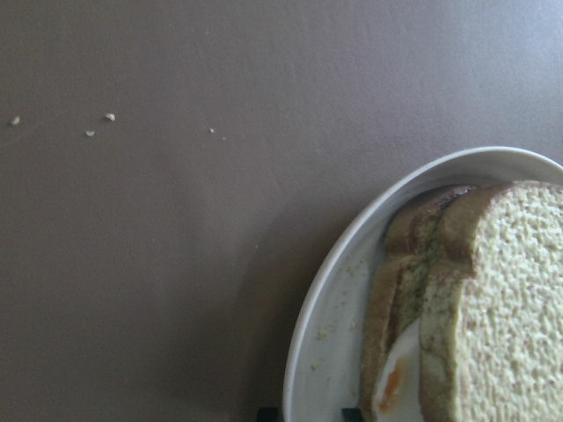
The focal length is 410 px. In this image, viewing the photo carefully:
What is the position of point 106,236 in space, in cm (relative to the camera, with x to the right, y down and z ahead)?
(-6.1, 0.8, 14.2)

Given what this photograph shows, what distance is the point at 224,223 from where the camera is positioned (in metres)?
0.16

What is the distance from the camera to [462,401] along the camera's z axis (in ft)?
0.44

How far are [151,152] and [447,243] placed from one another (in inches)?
4.50

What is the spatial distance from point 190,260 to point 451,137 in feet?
0.45

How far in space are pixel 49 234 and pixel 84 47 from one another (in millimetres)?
64

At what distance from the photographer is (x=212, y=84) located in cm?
15.3

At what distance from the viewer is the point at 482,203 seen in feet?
0.50

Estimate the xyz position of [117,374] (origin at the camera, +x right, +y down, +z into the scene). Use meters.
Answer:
(-0.059, 0.058, 0.146)

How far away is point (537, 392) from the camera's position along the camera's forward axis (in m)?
0.15

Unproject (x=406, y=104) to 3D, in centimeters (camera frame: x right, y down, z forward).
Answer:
(5.7, -5.0, 18.7)

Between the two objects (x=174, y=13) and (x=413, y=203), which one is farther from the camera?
(x=413, y=203)

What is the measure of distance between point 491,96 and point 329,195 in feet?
0.34

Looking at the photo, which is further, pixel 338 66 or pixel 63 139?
pixel 338 66

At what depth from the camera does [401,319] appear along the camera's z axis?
163mm

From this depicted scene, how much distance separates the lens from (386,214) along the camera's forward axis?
173mm

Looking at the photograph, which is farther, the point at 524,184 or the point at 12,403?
the point at 524,184

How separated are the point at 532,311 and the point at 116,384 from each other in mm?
155

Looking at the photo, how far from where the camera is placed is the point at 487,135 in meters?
0.21

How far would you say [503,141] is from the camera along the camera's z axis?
211mm
